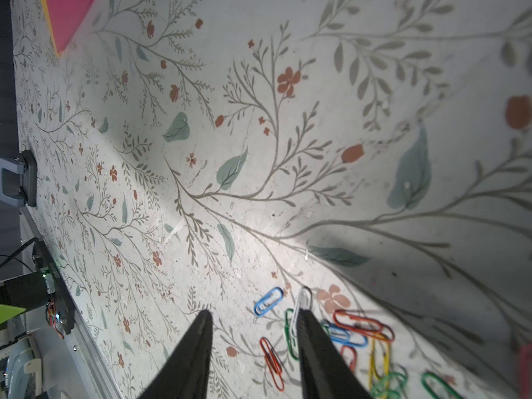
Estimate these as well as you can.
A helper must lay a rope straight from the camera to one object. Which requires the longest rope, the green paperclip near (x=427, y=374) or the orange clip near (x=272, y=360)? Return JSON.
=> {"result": "the orange clip"}
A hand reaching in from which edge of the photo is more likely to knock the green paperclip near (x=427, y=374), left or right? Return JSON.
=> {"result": "right"}
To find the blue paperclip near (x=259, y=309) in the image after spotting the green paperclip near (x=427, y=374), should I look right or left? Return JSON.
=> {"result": "left"}
